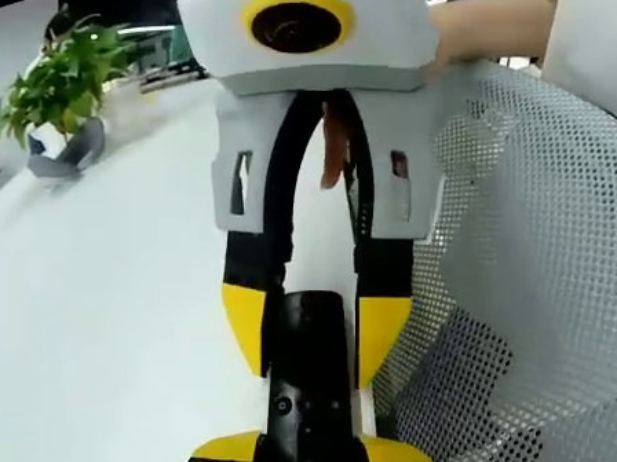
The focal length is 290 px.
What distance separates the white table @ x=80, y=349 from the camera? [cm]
approximately 14.4 cm
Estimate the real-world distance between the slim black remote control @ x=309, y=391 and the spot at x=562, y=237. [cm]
approximately 14.2 cm
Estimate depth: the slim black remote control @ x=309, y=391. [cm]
approximately 10.8 cm
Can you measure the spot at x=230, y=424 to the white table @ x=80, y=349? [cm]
approximately 12.7 cm
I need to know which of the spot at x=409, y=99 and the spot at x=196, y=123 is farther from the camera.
the spot at x=196, y=123
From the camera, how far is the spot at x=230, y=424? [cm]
approximately 11.4 cm
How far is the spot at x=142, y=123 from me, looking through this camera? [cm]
approximately 51.9 cm
